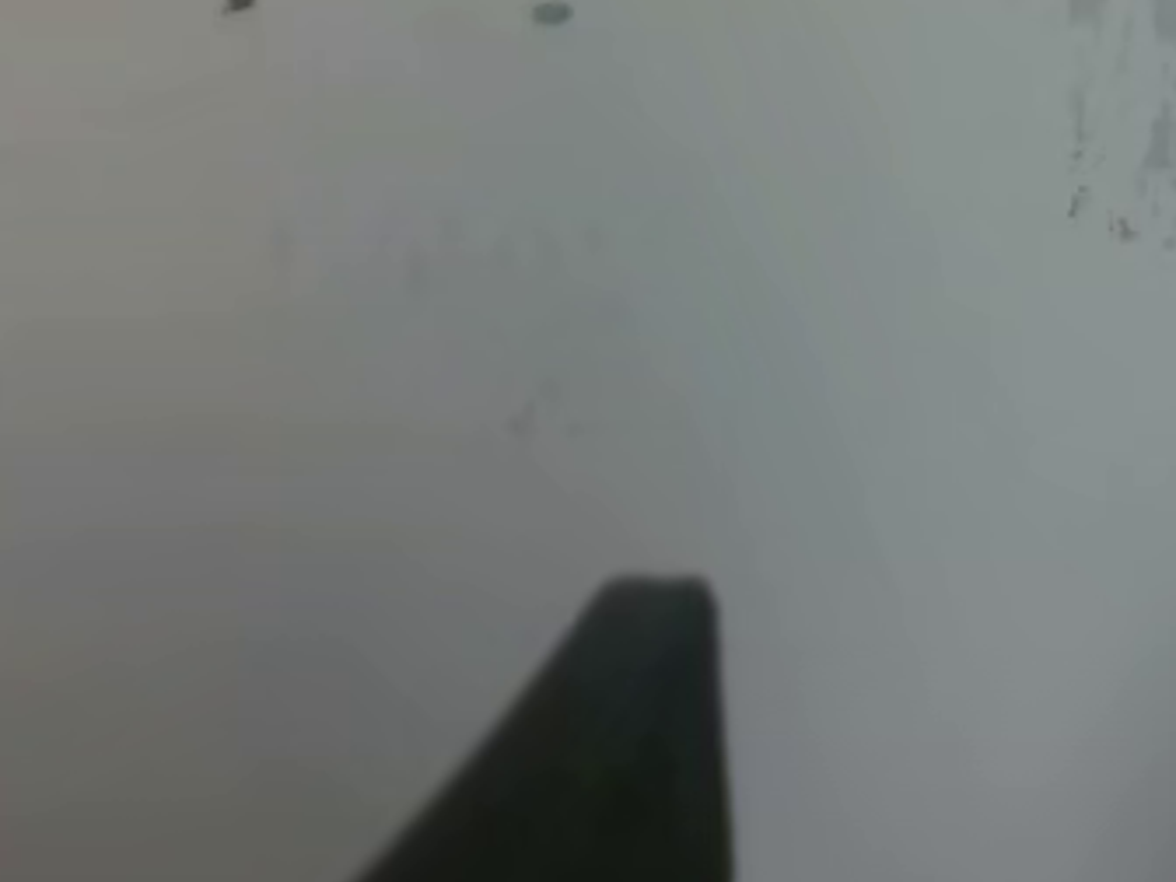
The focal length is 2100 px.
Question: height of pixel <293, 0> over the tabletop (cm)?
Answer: 0.0

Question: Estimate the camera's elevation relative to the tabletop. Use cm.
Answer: 35.3

